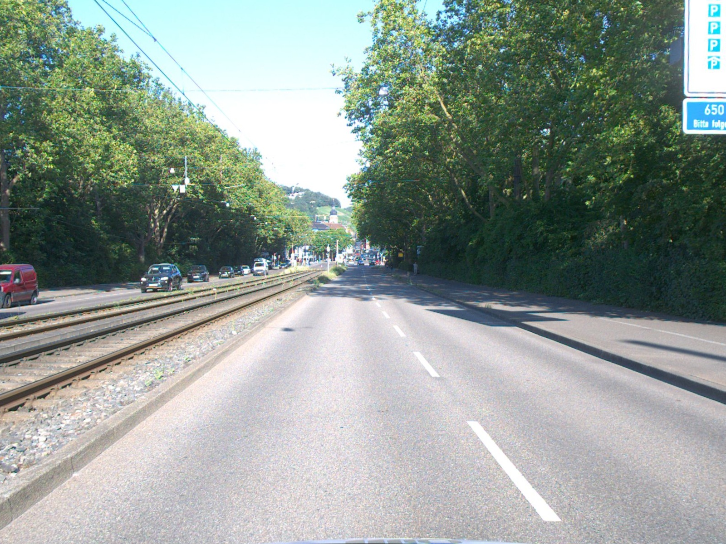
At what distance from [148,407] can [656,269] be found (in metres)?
17.6

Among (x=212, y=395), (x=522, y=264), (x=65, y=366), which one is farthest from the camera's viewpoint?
(x=522, y=264)

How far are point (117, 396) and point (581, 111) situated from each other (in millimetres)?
19295

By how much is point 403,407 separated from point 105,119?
140 feet

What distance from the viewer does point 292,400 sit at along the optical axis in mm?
8231

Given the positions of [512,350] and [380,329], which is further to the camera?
[380,329]

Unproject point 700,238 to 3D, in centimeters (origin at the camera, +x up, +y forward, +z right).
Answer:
(81, 1873, 865)

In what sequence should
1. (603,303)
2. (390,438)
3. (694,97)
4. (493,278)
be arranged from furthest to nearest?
1. (493,278)
2. (603,303)
3. (694,97)
4. (390,438)

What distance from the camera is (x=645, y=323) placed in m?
16.9

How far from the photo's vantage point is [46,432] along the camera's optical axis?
240 inches

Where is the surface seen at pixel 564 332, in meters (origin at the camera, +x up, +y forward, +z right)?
(-1.24, 15.77, 4.33)

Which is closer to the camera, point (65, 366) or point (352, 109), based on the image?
point (65, 366)

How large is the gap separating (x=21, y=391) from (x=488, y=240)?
4009 centimetres

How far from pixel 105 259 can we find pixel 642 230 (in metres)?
48.1

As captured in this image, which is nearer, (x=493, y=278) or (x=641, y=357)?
(x=641, y=357)

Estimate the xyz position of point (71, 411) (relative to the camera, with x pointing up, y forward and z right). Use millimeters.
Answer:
(-1274, 7007, -2782)

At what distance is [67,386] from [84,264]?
2037 inches

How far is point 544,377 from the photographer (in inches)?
403

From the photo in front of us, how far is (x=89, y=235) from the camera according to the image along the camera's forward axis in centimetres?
5446

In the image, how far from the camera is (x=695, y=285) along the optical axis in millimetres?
18685

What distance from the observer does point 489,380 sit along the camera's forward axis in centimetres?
991

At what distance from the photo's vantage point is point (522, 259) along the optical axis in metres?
38.4

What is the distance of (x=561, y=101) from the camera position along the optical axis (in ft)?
84.6
